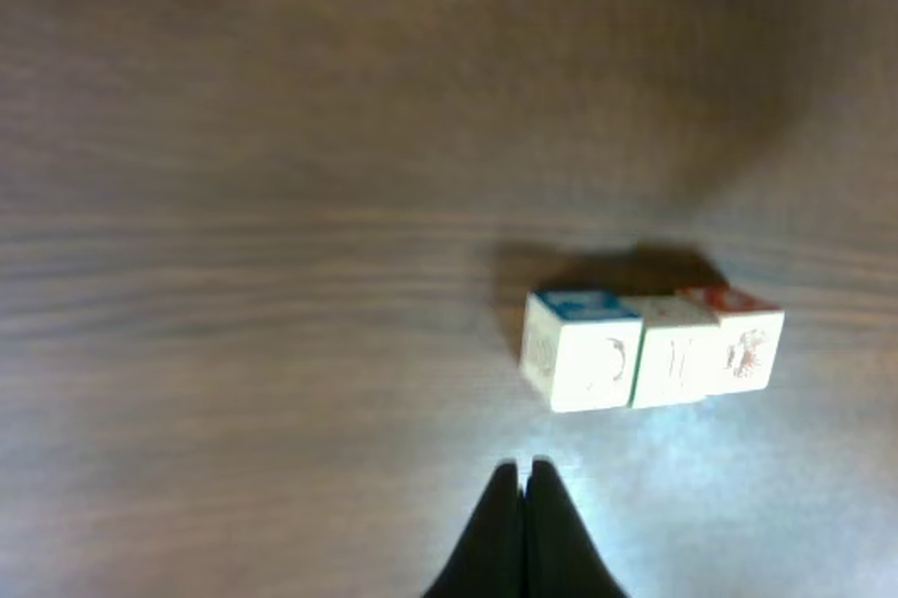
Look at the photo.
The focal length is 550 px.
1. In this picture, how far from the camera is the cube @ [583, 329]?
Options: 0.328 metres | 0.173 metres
0.173 metres
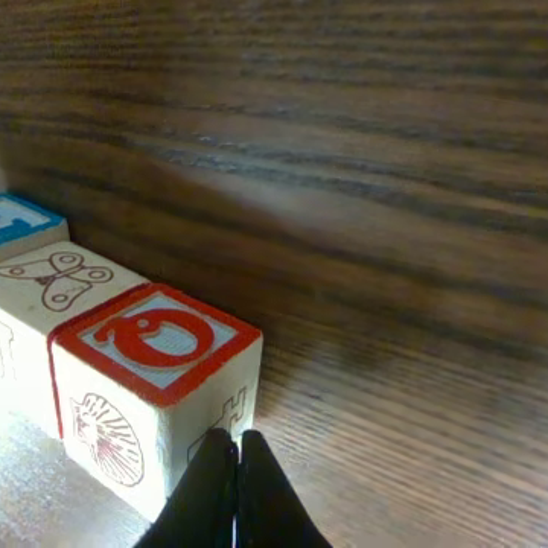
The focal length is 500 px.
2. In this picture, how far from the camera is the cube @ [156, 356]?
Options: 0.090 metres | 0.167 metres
0.090 metres
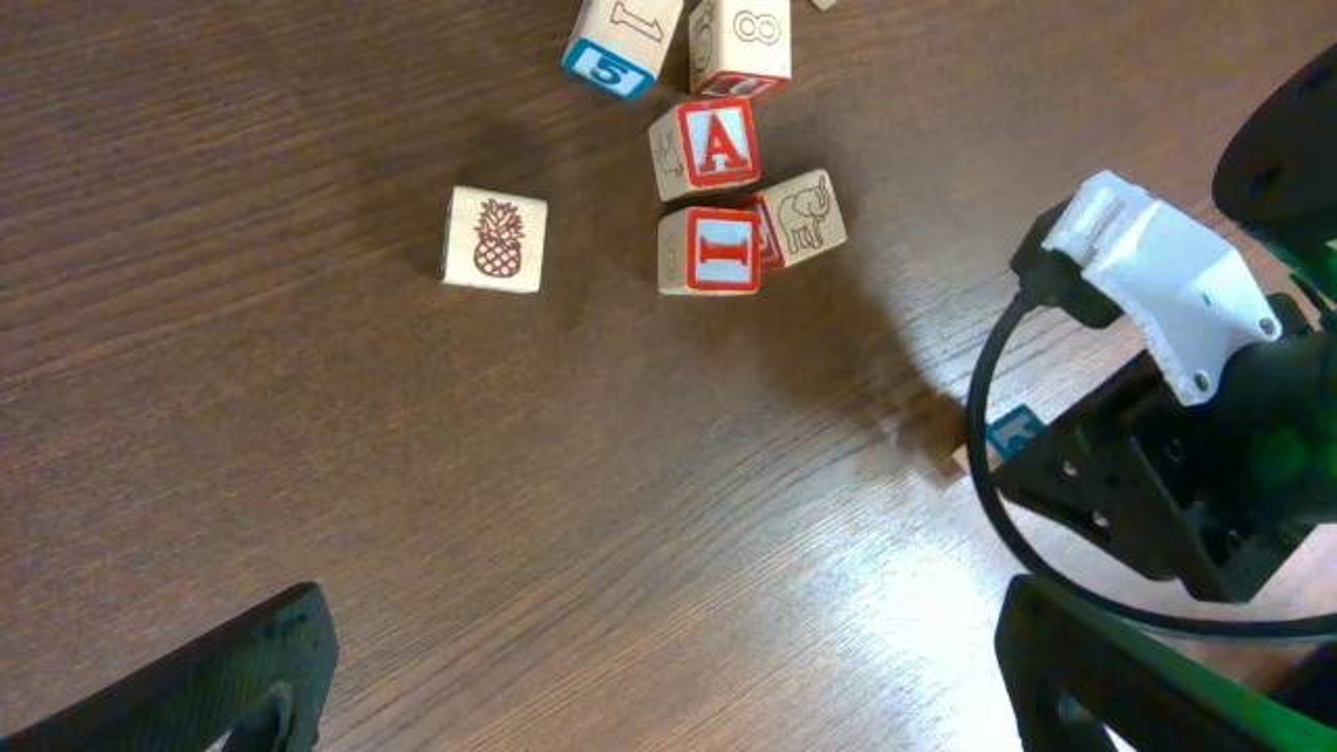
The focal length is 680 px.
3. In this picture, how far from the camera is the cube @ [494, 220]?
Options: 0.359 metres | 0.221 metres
0.221 metres
